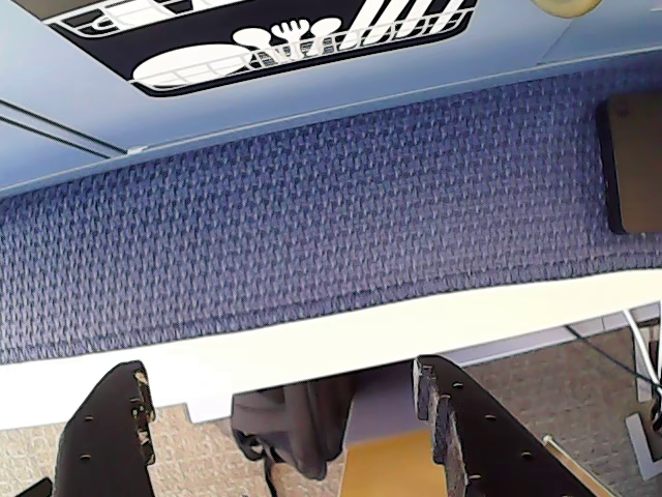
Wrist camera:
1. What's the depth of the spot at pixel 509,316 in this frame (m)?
0.378 m
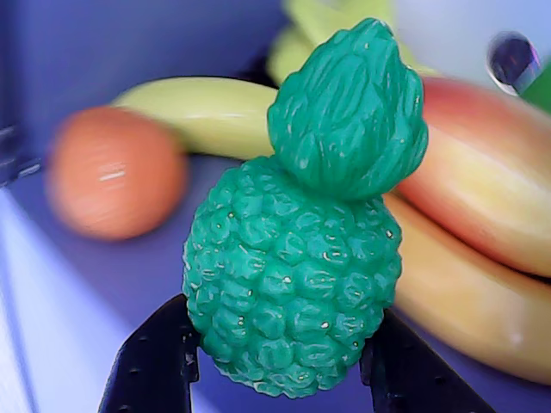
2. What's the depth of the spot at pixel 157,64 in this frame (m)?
0.310 m
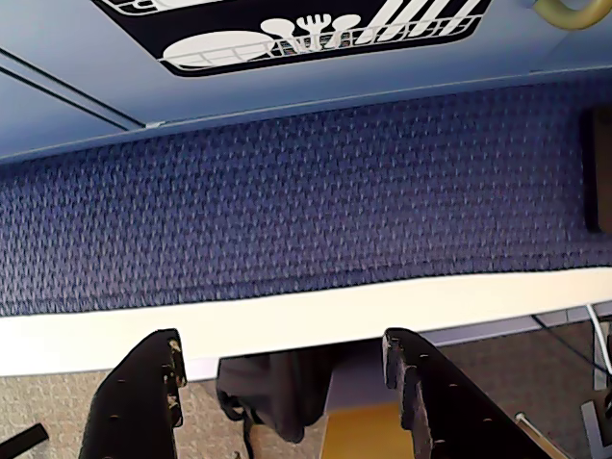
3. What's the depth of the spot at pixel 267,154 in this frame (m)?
0.297 m
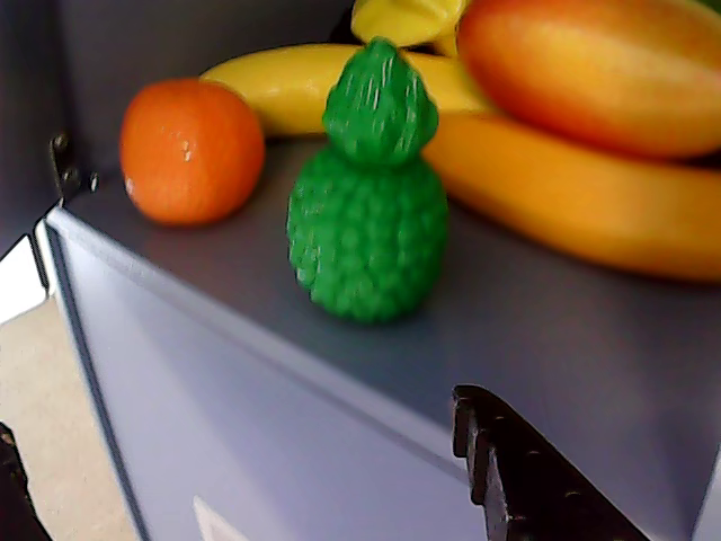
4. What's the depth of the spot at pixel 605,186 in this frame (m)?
0.215 m
